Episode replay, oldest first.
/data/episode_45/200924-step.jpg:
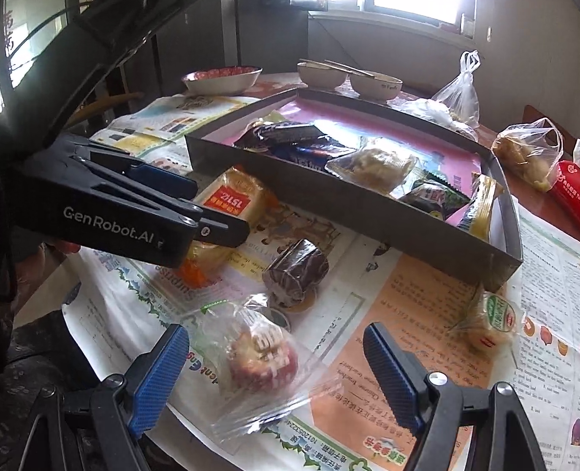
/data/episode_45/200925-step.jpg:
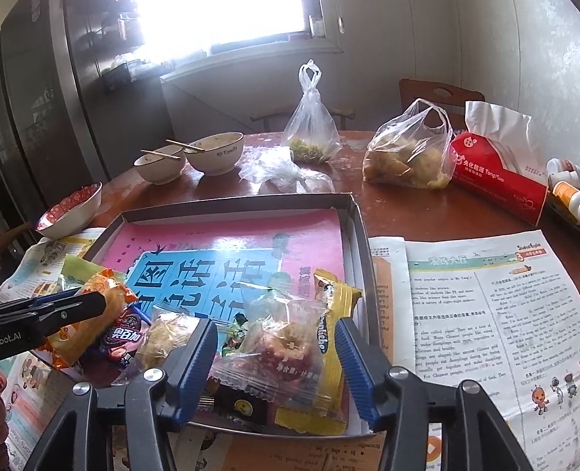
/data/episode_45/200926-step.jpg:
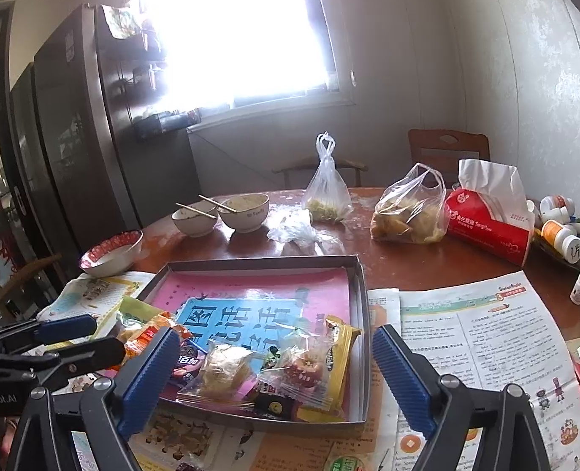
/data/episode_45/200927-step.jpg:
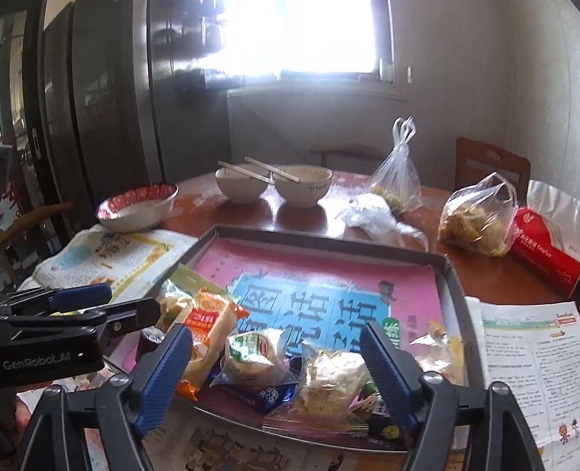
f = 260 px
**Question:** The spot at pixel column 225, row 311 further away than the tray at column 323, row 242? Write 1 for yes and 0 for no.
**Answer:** 0

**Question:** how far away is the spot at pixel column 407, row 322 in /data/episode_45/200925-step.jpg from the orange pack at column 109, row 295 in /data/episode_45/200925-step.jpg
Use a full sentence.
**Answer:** The orange pack at column 109, row 295 in /data/episode_45/200925-step.jpg and the spot at pixel column 407, row 322 in /data/episode_45/200925-step.jpg sit about 24.1 cm from each other.

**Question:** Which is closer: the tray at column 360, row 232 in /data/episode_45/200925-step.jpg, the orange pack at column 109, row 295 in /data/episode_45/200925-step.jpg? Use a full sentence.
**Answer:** In the depth comparison of the tray at column 360, row 232 in /data/episode_45/200925-step.jpg and the orange pack at column 109, row 295 in /data/episode_45/200925-step.jpg, the closer one is the orange pack.

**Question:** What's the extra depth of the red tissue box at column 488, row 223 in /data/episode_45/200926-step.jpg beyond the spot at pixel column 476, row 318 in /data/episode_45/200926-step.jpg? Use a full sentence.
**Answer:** The camera's distance to the red tissue box at column 488, row 223 in /data/episode_45/200926-step.jpg is greater than its distance to the spot at pixel column 476, row 318 in /data/episode_45/200926-step.jpg by 9.8 cm.

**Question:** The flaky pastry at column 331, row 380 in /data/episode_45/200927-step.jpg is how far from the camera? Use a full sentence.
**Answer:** The estimated depth of the flaky pastry at column 331, row 380 in /data/episode_45/200927-step.jpg from the camera is 13.6 cm.

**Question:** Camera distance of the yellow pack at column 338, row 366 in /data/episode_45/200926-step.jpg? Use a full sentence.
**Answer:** The yellow pack at column 338, row 366 in /data/episode_45/200926-step.jpg sits 19.3 cm from the camera.

